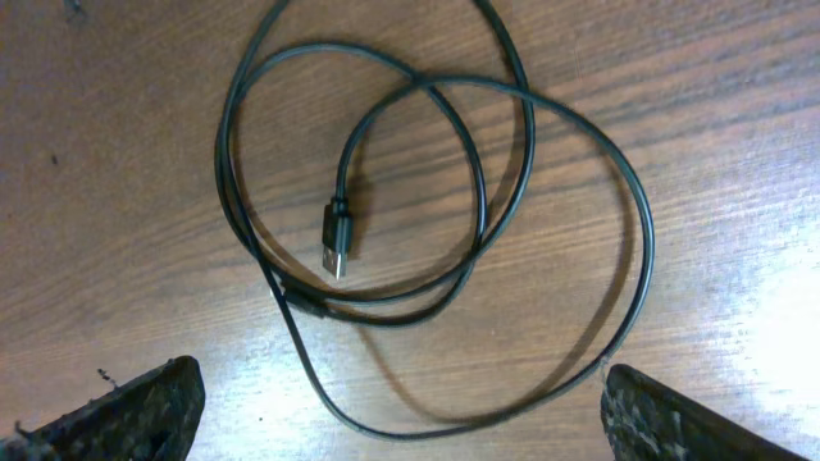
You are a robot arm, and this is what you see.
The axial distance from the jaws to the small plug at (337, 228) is 3.3 inches.
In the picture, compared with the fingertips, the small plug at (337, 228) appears higher.
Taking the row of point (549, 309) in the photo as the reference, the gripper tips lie below it.
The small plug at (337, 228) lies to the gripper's left.
